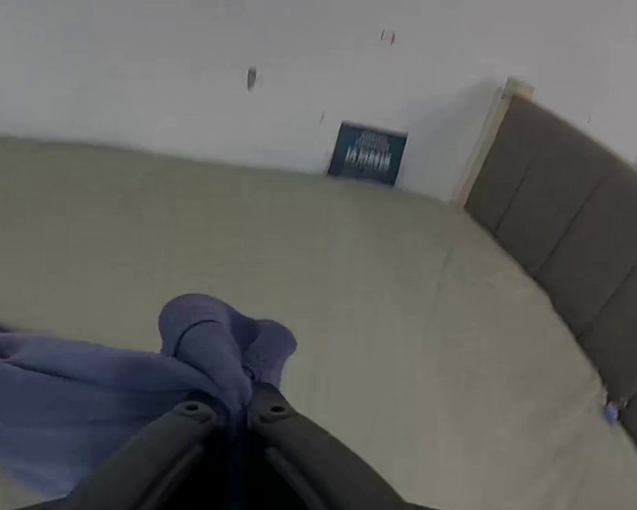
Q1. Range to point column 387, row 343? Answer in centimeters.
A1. 48.6cm

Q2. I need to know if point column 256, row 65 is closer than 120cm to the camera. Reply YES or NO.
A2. YES

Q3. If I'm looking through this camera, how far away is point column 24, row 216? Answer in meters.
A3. 0.461m

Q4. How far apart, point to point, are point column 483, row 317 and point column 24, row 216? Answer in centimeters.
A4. 72.0cm

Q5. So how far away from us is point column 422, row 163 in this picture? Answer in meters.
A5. 0.963m

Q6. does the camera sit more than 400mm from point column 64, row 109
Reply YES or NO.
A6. YES

